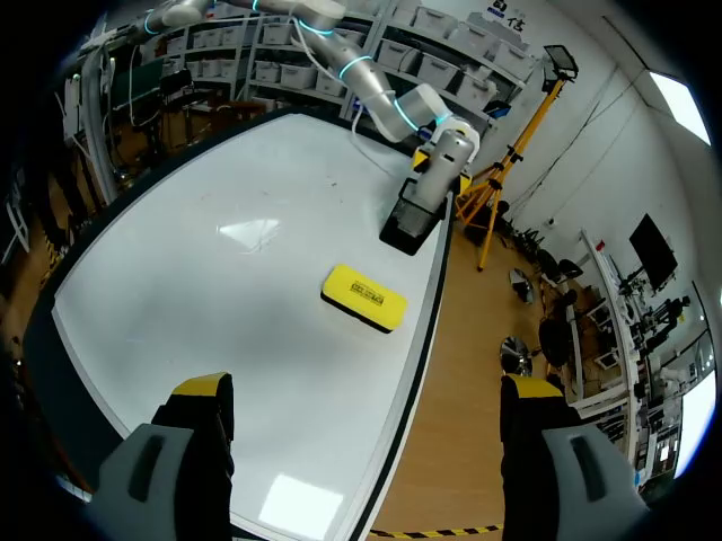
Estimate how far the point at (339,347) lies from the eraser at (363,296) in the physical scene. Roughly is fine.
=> 73 mm
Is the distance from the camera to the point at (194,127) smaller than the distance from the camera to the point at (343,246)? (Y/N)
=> N
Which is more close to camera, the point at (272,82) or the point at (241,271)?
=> The point at (241,271)
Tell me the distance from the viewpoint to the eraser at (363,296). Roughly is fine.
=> 308 mm
